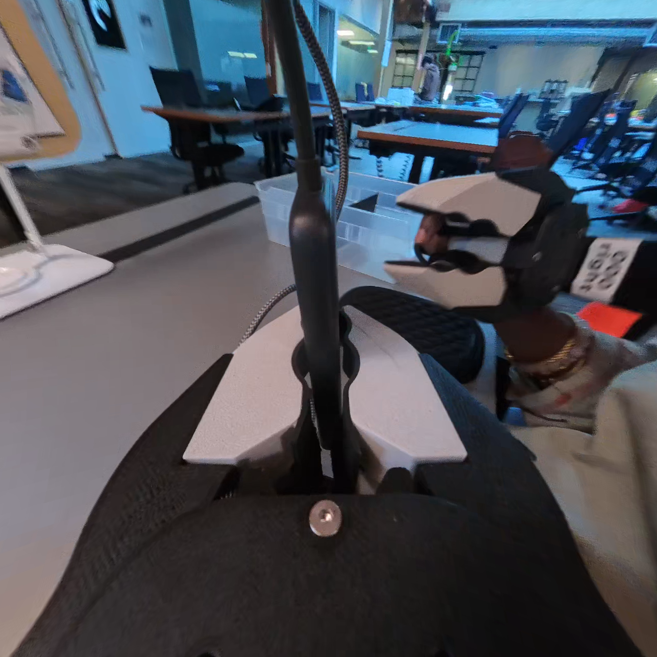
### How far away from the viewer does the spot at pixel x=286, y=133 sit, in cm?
Depth: 315.9 centimeters.

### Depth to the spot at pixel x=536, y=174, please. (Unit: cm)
That's 15.9 centimeters.

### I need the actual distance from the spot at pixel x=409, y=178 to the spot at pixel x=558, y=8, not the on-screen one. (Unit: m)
Best guess: 6.191 meters.

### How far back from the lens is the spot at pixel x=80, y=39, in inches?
I'd estimate 130.4 inches.

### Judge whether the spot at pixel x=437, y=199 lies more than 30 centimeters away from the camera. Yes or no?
no

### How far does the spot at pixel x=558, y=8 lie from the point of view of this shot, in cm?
The camera is 454.8 centimeters from the spot at pixel x=558, y=8.

